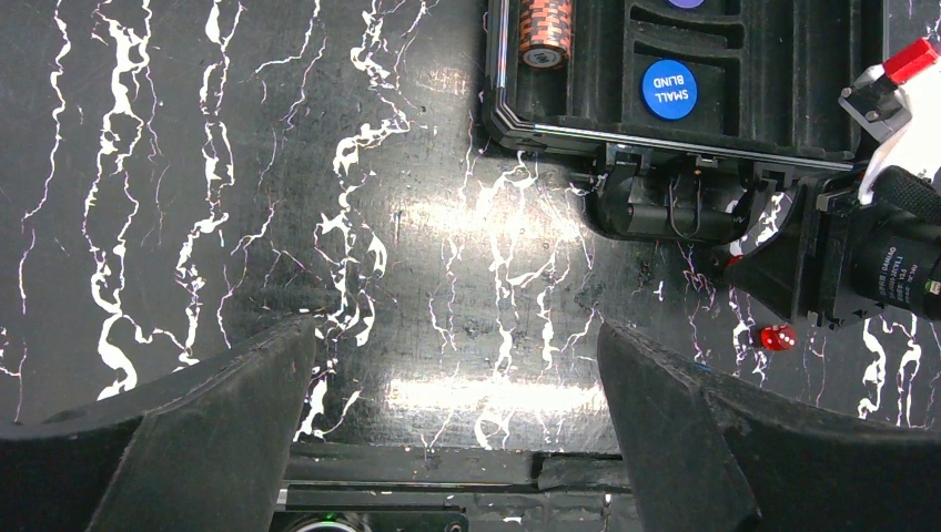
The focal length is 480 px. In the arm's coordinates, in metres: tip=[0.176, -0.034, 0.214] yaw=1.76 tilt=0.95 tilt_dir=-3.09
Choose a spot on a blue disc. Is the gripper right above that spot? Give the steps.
Blue disc: pixel (668, 85)
Going straight down, the gripper lands at: (402, 310)
Offset right in the image ≈ 0.208 m
Offset up in the image ≈ 0.180 m
Image right, in the arm's axes = (cos(yaw), sin(yaw)) = (cos(1.76), sin(1.76)) = (-0.188, 0.982)
Image up, in the arm's axes = (-sin(yaw), cos(yaw)) = (-0.982, -0.188)
Move = offset right × image right + offset up × image up = 0.208 × (-0.188, 0.982) + 0.180 × (-0.982, -0.188) = (-0.216, 0.170) m
Target = tip + move = (0.176, -0.034) + (-0.216, 0.170) = (-0.040, 0.136) m
Length of the move = √((-0.216)² + 0.170²) = 0.275 m
Lined up (within 0.02 m)? 0.275 ≥ 0.02, so no
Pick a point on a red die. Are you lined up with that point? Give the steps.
Red die: pixel (779, 337)
Going straight down, the gripper lands at: (402, 310)
Offset right in the image ≈ 0.305 m
Offset up in the image ≈ -0.022 m
Image right, in the arm's axes = (cos(yaw), sin(yaw)) = (cos(1.76), sin(1.76)) = (-0.188, 0.982)
Image up, in the arm's axes = (-sin(yaw), cos(yaw)) = (-0.982, -0.188)
Move = offset right × image right + offset up × image up = 0.305 × (-0.188, 0.982) + (-0.022) × (-0.982, -0.188) = (-0.036, 0.304) m
Target = tip + move = (0.176, -0.034) + (-0.036, 0.304) = (0.140, 0.270) m
Length of the move = √((-0.036)² + 0.304²) = 0.306 m
Lined up (within 0.02 m)? 0.306 ≥ 0.02, so no
